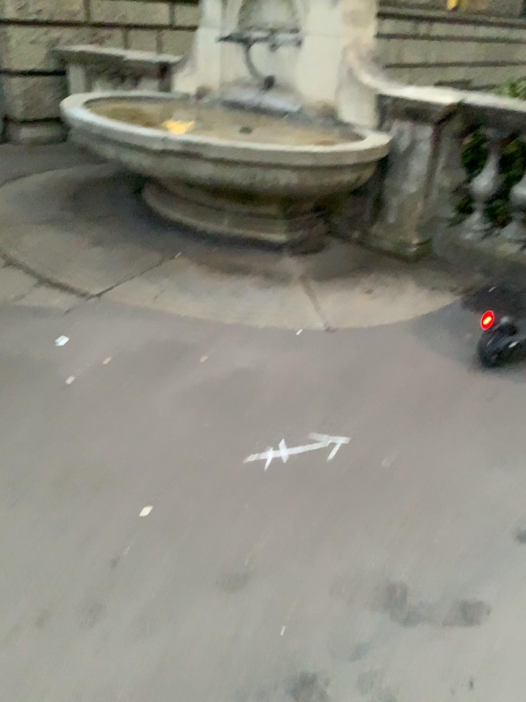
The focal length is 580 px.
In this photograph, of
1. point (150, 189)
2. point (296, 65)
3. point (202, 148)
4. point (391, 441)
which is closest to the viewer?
point (391, 441)

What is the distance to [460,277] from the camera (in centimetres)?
400

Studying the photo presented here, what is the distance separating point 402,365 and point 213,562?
1.56 m

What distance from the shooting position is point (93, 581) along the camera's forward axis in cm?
165

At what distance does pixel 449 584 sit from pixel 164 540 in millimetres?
876

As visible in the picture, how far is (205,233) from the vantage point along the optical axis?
4473mm

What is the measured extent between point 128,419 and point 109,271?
1.67 m

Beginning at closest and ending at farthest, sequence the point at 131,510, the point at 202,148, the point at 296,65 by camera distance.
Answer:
the point at 131,510 → the point at 202,148 → the point at 296,65

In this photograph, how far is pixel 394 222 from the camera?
413 centimetres

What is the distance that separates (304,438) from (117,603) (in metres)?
0.98

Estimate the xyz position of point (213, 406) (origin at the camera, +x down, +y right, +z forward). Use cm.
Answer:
(27, -21, 249)

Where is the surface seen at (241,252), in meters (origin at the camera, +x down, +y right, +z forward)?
(-0.66, -0.15, 4.18)

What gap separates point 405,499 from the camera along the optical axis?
6.76ft

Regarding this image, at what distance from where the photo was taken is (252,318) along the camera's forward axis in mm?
3275

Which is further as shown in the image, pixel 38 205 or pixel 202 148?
pixel 38 205

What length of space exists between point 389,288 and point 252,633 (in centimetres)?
266

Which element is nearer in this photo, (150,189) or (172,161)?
(172,161)

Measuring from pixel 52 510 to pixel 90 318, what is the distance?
147cm

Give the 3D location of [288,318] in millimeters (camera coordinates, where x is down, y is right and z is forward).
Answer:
(-144, 147, 3303)

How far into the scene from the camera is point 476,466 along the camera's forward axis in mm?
2238

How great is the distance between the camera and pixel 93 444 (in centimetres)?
221

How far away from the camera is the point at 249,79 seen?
4.76 meters

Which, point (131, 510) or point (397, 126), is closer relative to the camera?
point (131, 510)
